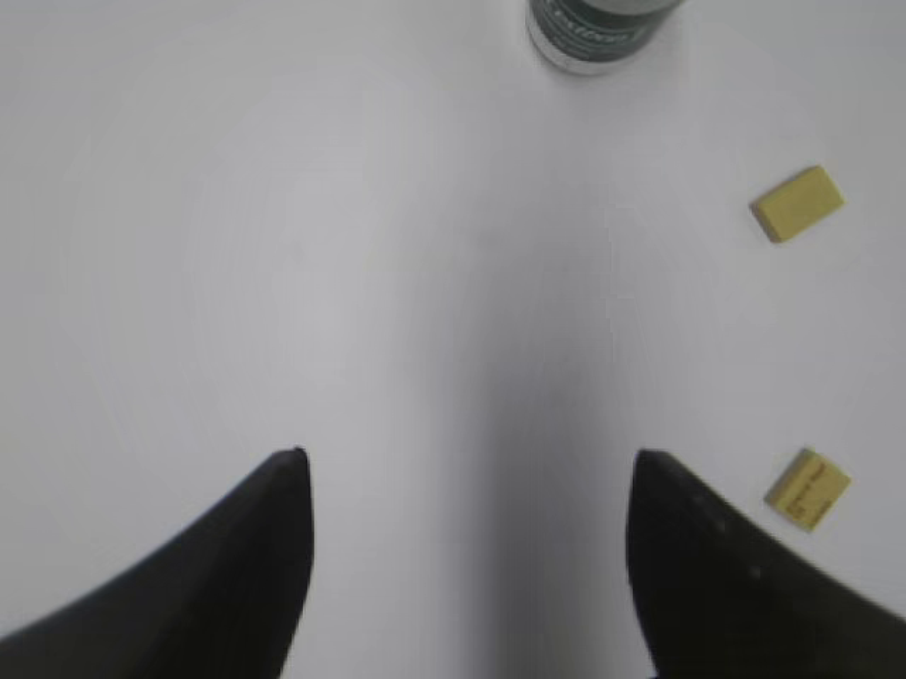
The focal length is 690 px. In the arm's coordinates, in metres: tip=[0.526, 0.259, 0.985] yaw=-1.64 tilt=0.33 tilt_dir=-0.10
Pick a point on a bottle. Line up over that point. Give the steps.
Bottle: at (586, 36)
Where the gripper would land: (454, 367)
Gap right in the picture ≈ 0.048 m
Gap up in the picture ≈ 0.133 m
Picture right, in the arm's axes = (cos(yaw), sin(yaw)) = (cos(-1.64), sin(-1.64)) = (-0.069, -0.998)
Picture up, in the arm's axes = (-sin(yaw), cos(yaw)) = (0.998, -0.069)
Move = gap right * picture right + gap up * picture up = 0.048 * (-0.069, -0.998) + 0.133 * (0.998, -0.069) = (0.129, -0.057) m
Goal = tip + move = (0.526, 0.259) + (0.129, -0.057) = (0.655, 0.202) m
Length of the move = sqrt(0.129^2 + (-0.057)^2) = 0.141 m
Lined up before the move (within 0.02 m)? 0.141 >= 0.02, so no
